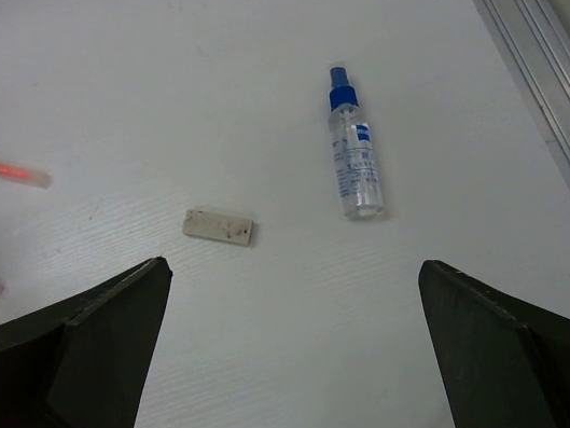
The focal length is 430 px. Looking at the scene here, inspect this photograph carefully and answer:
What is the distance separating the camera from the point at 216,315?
32.6 centimetres

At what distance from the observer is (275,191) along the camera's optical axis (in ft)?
1.142

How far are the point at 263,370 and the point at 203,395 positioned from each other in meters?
0.048

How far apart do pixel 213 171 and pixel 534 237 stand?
26.4 centimetres

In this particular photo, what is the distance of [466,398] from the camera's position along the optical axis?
10.9 centimetres

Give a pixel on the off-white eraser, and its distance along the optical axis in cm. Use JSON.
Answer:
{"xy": [219, 226], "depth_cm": 33.4}

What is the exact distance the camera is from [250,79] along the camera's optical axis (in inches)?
14.71

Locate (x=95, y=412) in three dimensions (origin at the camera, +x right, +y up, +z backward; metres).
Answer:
(-0.044, -0.046, -0.098)

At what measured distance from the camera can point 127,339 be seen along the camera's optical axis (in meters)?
0.116

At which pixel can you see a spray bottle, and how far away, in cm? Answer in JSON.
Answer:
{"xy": [356, 163], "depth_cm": 32.6}

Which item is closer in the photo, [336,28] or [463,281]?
[463,281]

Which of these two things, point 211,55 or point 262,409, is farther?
point 211,55

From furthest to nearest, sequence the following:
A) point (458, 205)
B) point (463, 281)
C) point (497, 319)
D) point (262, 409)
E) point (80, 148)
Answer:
point (80, 148) > point (458, 205) > point (262, 409) > point (463, 281) > point (497, 319)

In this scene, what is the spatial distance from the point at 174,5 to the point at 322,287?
292 millimetres

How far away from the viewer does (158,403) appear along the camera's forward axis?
312 mm

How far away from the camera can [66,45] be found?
38.8 cm

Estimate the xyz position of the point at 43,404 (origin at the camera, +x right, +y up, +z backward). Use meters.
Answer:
(-0.044, -0.035, -0.078)

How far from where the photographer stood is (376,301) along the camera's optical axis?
325 millimetres

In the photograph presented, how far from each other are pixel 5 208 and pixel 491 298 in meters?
0.378
